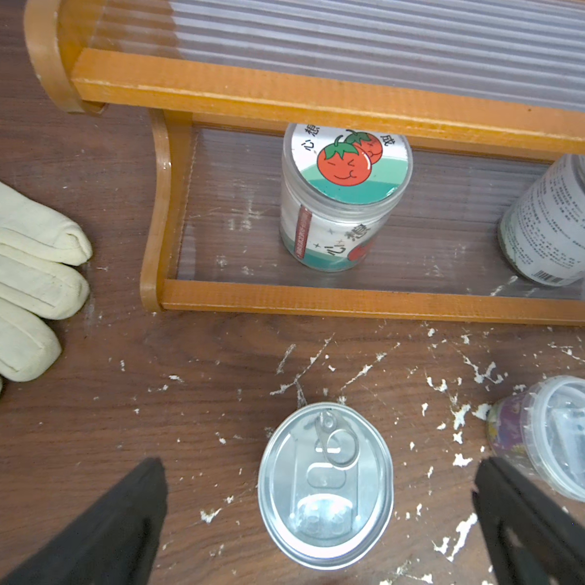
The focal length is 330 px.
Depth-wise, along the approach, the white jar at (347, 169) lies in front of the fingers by 14.7 cm.
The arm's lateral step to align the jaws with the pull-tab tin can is 0.5 cm to the right.
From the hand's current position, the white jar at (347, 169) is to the right.
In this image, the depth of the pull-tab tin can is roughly 18.2 cm.
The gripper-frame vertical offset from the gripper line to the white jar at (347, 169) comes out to 5.8 cm up.
